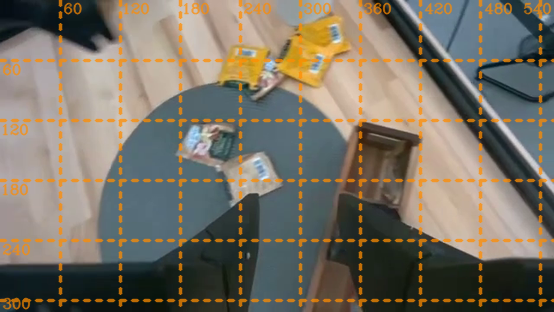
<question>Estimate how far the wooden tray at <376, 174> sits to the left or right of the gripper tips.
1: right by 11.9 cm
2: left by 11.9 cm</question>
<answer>1: right by 11.9 cm</answer>
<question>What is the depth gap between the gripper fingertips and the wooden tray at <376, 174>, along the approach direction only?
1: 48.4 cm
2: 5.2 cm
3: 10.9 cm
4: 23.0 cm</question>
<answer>4: 23.0 cm</answer>
